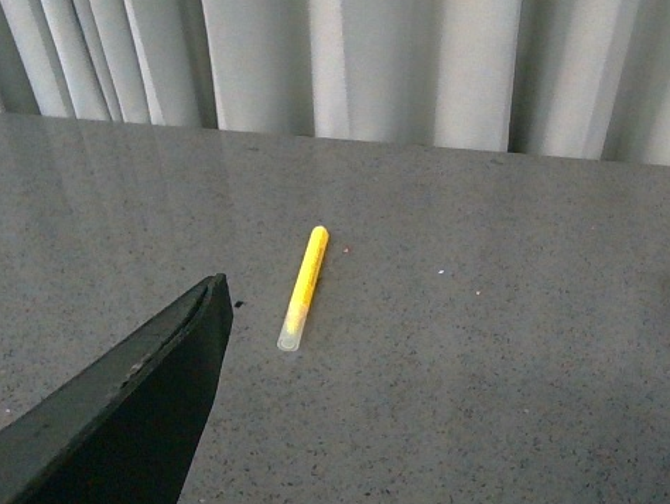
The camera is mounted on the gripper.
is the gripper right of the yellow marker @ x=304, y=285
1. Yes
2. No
1
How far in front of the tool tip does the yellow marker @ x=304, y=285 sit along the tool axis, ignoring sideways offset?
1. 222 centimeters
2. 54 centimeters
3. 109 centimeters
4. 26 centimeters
4
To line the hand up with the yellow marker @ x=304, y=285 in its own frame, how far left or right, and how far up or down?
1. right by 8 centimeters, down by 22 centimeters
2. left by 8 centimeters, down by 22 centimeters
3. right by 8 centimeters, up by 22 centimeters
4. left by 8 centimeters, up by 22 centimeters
2
